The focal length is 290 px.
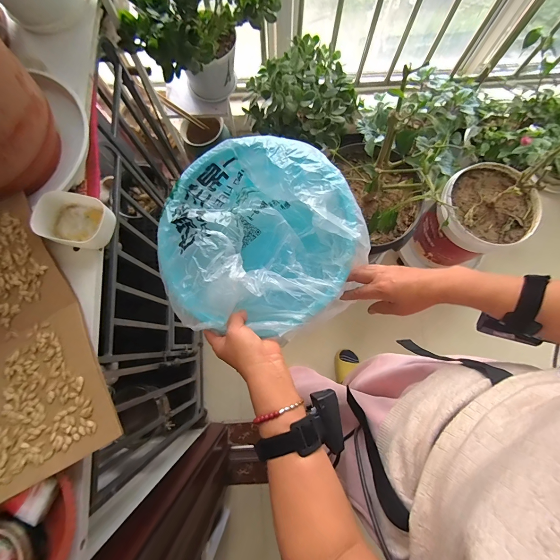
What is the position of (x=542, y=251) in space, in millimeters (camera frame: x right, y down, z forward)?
(1304, -142, 1456)

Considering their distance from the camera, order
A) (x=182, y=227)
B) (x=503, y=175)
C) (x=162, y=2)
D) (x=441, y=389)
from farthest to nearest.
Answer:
(x=503, y=175), (x=162, y=2), (x=182, y=227), (x=441, y=389)

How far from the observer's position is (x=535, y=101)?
1.030 metres

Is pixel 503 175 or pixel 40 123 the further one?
pixel 503 175

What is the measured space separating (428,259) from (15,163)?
1.261m

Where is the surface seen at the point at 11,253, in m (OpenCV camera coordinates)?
(-0.405, -0.040, 0.442)

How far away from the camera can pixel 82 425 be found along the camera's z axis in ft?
1.267

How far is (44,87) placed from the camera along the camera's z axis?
509mm

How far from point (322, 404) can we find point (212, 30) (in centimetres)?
89.3

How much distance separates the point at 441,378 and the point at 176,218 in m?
0.424

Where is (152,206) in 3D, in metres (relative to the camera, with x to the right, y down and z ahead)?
(-0.424, -0.245, 0.972)

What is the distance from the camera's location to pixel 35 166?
479 millimetres

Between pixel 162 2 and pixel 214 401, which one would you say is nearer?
pixel 162 2

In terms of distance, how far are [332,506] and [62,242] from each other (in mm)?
505

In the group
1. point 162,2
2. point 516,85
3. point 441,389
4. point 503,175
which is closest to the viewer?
point 441,389

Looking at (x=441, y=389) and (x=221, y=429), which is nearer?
(x=441, y=389)

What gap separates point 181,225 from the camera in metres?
0.416

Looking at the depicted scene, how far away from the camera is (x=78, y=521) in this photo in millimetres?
387

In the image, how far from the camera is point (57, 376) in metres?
0.406

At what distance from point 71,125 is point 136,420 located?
80.4 centimetres

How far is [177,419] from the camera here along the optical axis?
3.233 feet

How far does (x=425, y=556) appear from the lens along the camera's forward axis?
0.880ft

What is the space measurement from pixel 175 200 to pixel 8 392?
35.2 centimetres
